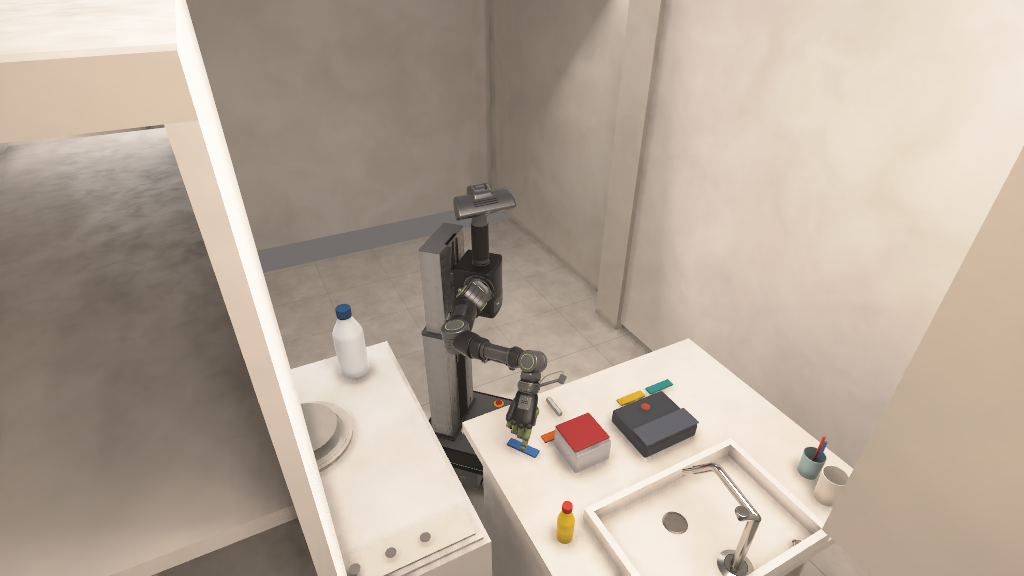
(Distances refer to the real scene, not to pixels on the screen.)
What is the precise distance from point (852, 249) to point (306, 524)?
2167 mm

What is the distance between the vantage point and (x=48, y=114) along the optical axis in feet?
0.743

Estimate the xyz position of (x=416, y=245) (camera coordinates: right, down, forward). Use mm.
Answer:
(-782, -348, 4487)

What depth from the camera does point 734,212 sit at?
8.121 feet

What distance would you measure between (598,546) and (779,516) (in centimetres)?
50.2

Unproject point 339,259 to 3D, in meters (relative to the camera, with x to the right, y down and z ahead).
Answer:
(-1.351, -0.223, 4.289)

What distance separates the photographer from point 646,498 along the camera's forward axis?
150.5cm

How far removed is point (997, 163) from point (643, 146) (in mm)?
1544

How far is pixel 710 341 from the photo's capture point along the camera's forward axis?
2.826 m

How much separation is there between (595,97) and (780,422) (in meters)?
2.313

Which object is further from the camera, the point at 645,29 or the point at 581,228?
the point at 581,228

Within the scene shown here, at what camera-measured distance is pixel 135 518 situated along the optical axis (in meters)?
0.408

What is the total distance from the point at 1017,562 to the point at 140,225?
0.972 meters

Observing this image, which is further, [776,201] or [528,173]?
[528,173]

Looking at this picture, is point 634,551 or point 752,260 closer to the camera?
point 634,551

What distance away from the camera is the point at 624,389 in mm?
1862

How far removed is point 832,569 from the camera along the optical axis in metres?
2.223

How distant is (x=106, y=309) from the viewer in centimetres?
63.1

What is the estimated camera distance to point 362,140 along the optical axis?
4356 millimetres

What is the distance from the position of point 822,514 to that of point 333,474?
1.347 m

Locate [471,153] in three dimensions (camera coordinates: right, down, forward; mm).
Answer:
(-359, -1193, 4859)

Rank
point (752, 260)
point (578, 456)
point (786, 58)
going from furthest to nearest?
1. point (752, 260)
2. point (786, 58)
3. point (578, 456)

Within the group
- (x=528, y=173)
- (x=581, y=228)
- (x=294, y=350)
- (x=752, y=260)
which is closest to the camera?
(x=752, y=260)
